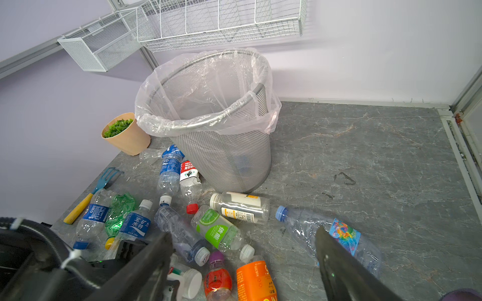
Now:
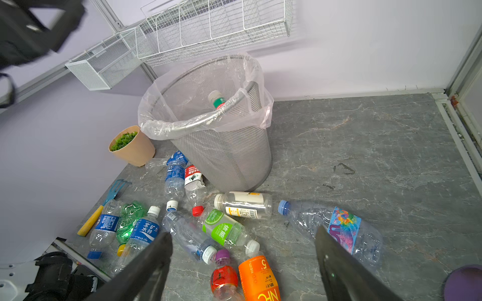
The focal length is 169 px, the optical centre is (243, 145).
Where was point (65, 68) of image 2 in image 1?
[58, 44]
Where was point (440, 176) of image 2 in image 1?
[440, 195]
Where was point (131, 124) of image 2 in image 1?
[127, 111]
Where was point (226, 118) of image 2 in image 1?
[231, 120]
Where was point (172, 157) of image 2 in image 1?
[168, 150]
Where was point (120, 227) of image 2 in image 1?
[110, 219]
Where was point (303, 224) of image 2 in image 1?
[301, 233]
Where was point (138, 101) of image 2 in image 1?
[135, 88]
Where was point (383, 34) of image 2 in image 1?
[397, 43]
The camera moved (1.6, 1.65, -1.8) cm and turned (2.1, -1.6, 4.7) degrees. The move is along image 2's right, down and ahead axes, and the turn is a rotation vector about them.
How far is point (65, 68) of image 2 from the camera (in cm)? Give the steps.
Same point in image 1: (58, 44)
Lens distortion: small, but non-square pixels can throw off triangulation
Depth by eye ~ 60.5 cm
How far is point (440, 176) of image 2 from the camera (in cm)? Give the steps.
Same point in image 1: (440, 195)
Lens distortion: small
With the camera's turn undone = (440, 195) rotated by (-2.1, 1.6, -4.7) degrees = (458, 186)
Parallax in x = 458 - 440 = 18 px
Pixels from centre = 458 - 243 = 215 px
Depth = (focal length * move right - pixels from centre * move ahead) / parallax = (169 * 1.6 - 215 * (-1.8)) / 18 = (270.4 - (-387)) / 18 = 657.4 / 18 = 36.5 cm
